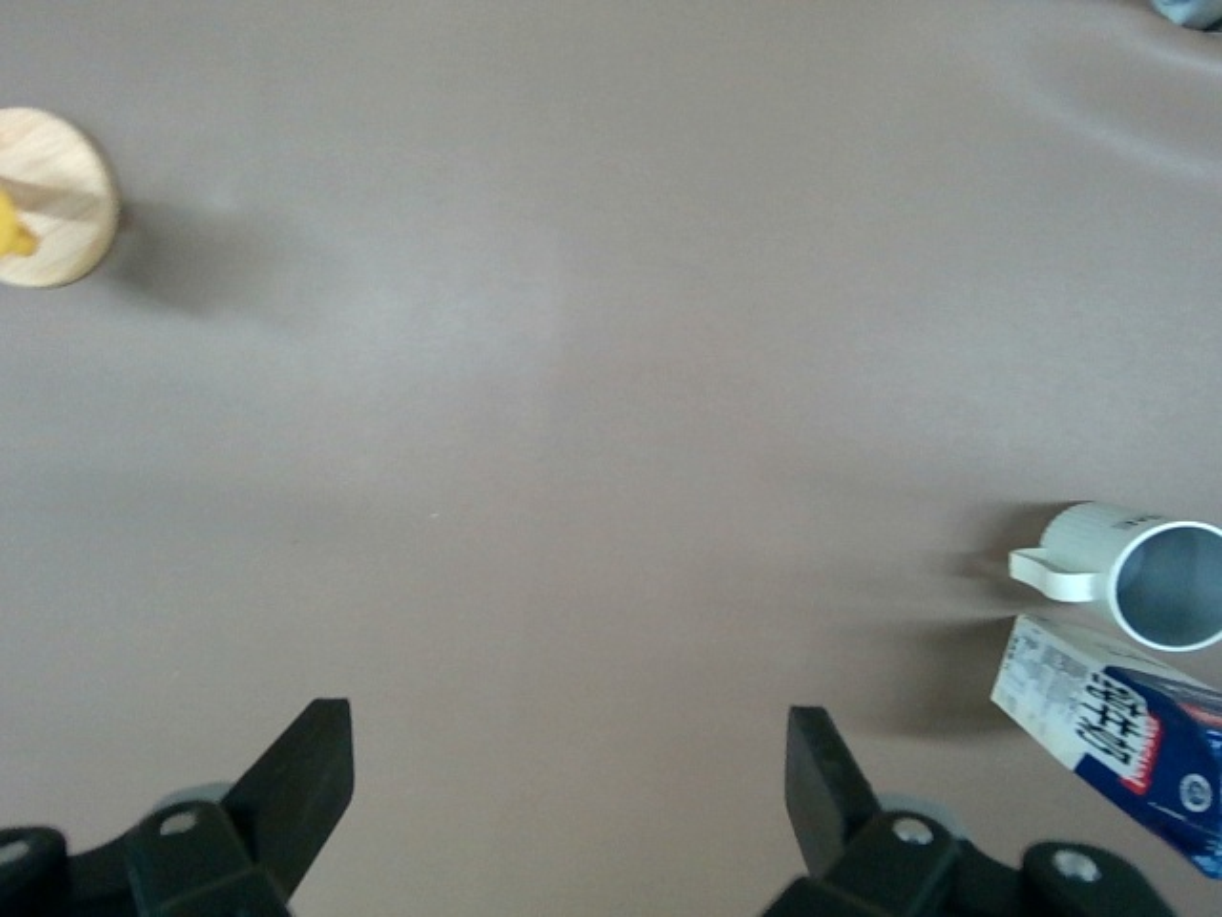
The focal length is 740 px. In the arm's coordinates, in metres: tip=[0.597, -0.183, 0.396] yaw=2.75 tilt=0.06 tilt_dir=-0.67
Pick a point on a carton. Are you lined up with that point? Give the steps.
Carton: pixel (1127, 721)
Where the gripper would land: (636, 511)
Offset right in the image ~ 0.284 m
Offset up in the image ~ -0.107 m
Image right, in the arm's axes = (cos(yaw), sin(yaw)) = (cos(2.75), sin(2.75)) = (-0.924, 0.382)
Image up, in the arm's axes = (-sin(yaw), cos(yaw)) = (-0.382, -0.924)
Move = offset right * image right + offset up * image up = 0.284 * (-0.924, 0.382) + (-0.107) * (-0.382, -0.924) = (-0.222, 0.207) m
Target = tip + move = (0.597, -0.183) + (-0.222, 0.207) = (0.375, 0.024) m
Length of the move = sqrt((-0.222)**2 + 0.207**2) = 0.304 m
Lined up (within 0.02 m)? 0.304 >= 0.02, so no
